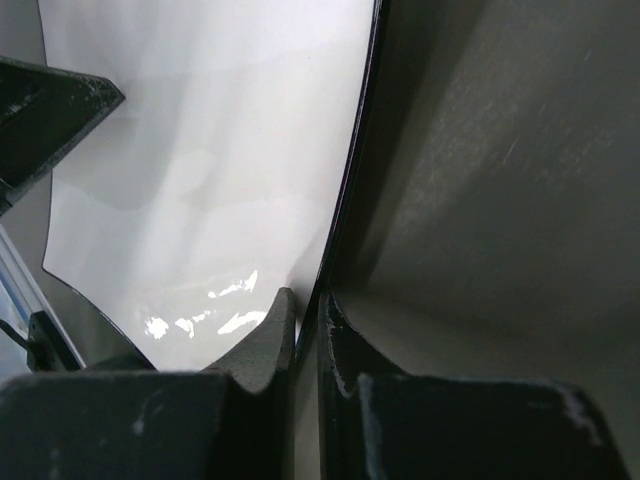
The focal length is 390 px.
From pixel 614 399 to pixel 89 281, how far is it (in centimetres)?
29.2

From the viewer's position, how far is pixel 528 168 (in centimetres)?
10.4

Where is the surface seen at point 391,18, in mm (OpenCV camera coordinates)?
(21, -67, 115)

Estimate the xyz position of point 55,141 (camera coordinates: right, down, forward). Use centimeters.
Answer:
(-11.5, -4.4, 16.9)

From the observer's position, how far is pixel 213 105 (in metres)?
0.16

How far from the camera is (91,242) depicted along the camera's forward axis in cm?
25.4

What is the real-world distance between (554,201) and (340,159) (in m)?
0.07

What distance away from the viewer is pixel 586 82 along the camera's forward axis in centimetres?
9.3

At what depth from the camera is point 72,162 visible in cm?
23.9

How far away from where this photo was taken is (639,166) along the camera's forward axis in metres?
0.09

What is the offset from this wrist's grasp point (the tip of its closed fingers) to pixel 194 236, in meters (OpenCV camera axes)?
(-0.056, -0.023, 0.039)

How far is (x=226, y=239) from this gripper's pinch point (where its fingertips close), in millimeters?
51

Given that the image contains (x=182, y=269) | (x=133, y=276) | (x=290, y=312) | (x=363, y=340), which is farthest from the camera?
(x=133, y=276)

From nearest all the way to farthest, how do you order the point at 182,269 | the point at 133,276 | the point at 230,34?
the point at 230,34 → the point at 182,269 → the point at 133,276

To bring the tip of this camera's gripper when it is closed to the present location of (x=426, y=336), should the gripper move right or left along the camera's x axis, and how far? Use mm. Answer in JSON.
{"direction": "right", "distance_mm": 40}

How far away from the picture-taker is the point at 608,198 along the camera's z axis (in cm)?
9.5

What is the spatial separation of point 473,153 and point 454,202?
15 millimetres

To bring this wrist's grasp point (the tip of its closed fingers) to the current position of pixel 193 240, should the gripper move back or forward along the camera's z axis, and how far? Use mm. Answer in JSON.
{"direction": "forward", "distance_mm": 40}

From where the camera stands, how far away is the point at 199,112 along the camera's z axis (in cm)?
16.5

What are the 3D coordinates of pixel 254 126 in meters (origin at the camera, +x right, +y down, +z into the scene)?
(-0.025, -0.045, 0.150)

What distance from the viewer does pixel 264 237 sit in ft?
0.53

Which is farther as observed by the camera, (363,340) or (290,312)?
(290,312)

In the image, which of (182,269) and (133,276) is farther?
(133,276)

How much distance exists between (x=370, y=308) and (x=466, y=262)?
40 mm

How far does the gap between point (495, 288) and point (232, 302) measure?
114 millimetres

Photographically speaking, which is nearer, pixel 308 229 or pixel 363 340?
pixel 363 340

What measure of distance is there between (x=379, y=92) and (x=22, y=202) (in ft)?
1.19
